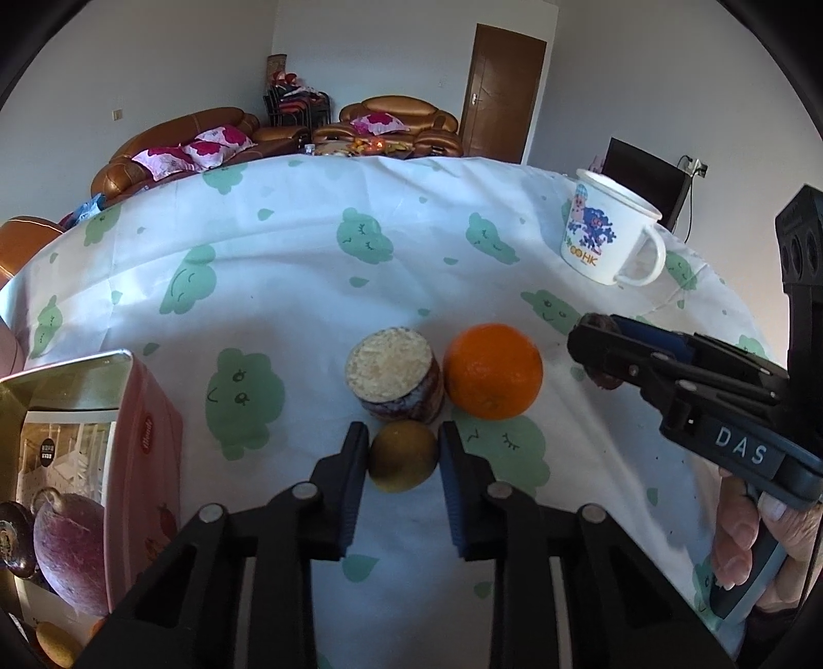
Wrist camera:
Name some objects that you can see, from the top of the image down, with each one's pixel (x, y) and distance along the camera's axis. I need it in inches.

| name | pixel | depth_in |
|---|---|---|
| pink and white pillow | [375, 123] | 100.0 |
| brown leather sofa | [432, 130] | 106.4 |
| pink and white pillow | [229, 136] | 75.5 |
| pink and white pillow | [206, 155] | 64.7 |
| white mug | [607, 224] | 8.9 |
| orange fruit | [494, 371] | 5.0 |

